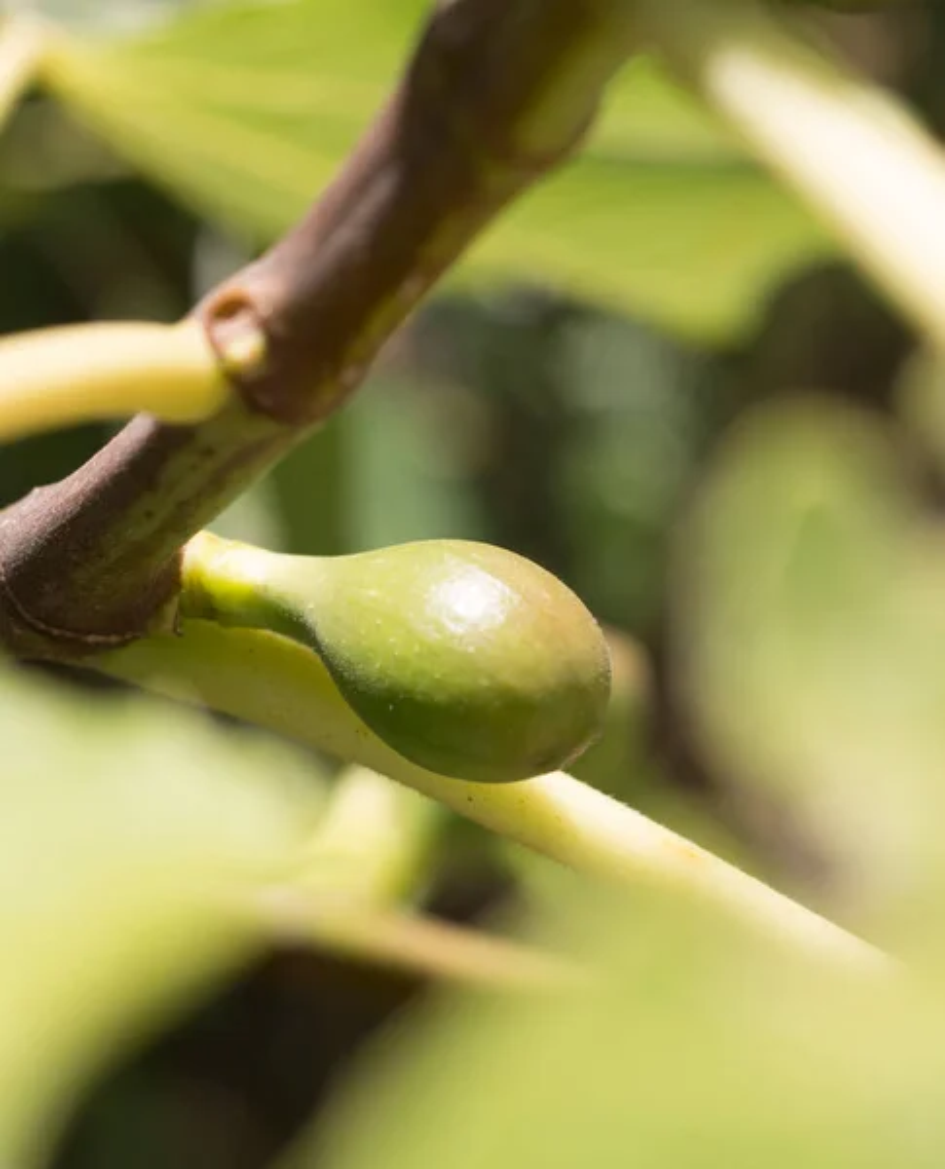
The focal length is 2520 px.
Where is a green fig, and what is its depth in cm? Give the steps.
Pixel: (429, 645)
Opposite edges: (188, 556), (604, 712)
Size in pixels = √((604 - 188)² + (712 - 556)²) = 444 px
Actual size ≈ 3.9 cm
Depth = focal length × actual size / size in pixels = 2520 × 3.9 / 444 = 22.1 cm
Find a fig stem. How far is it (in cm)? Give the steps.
Pixel: (503, 809)
Opposite edges: (141, 640), (895, 967)
Size in pixels = √((895 - 141)² + (967 - 640)²) = 822 px
Actual size ≈ 7.7 cm
Depth = focal length × actual size / size in pixels = 2520 × 7.7 / 822 = 23.6 cm
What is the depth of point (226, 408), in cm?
24.1
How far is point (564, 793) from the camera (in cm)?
23.5
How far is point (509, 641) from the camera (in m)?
0.218
